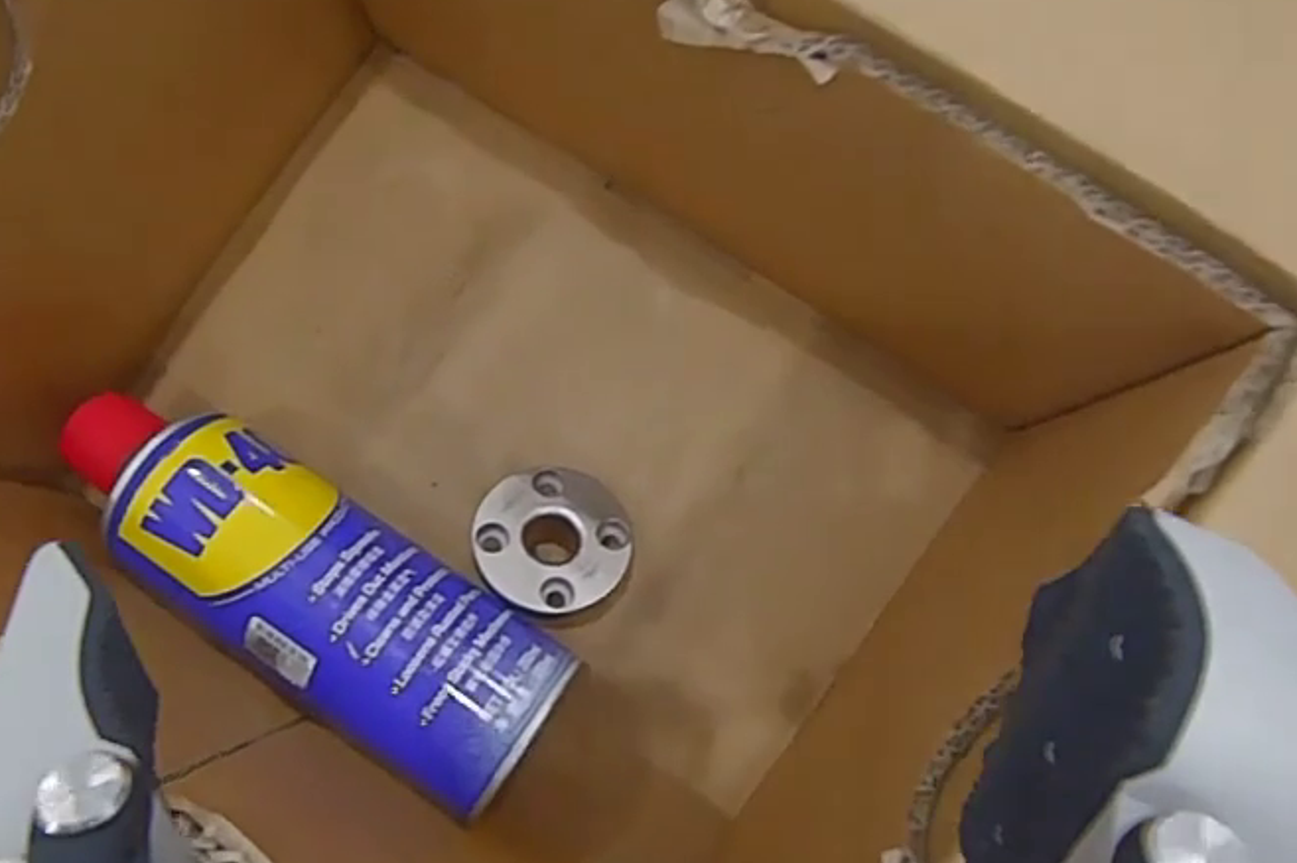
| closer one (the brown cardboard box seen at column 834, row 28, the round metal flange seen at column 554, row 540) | The brown cardboard box |
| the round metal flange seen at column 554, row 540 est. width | 56 mm |
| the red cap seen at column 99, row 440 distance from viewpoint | 315 mm |
